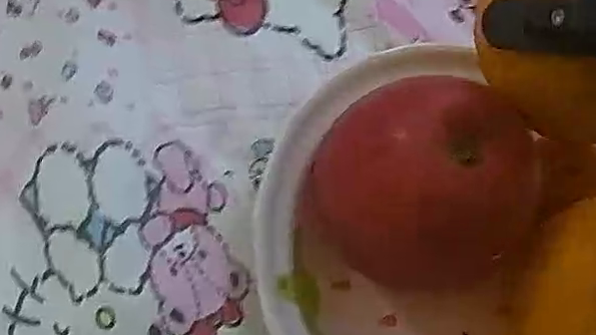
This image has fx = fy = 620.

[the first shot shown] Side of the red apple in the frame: right.
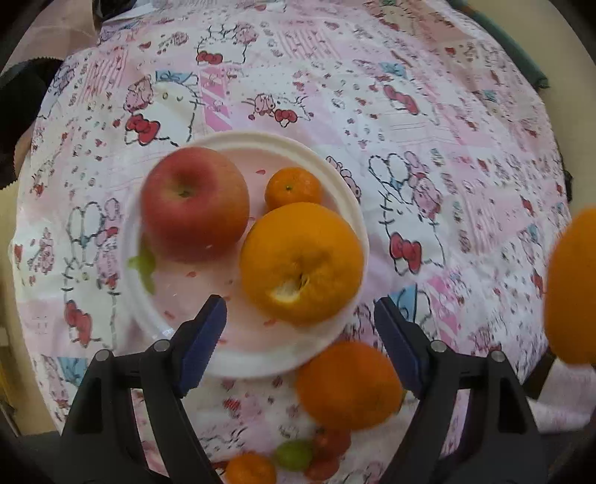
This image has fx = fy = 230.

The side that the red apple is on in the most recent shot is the left.
